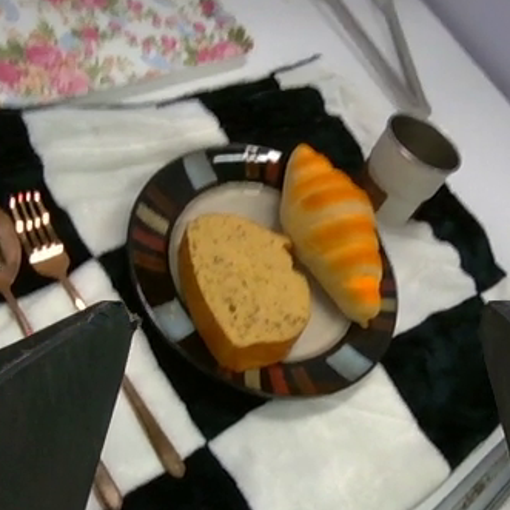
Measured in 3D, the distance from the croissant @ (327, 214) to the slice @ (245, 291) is 9.1 centimeters.
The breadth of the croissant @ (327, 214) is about 7.3 centimeters.
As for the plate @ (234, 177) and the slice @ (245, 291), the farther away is the plate.
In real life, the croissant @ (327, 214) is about 12.1 centimeters long.
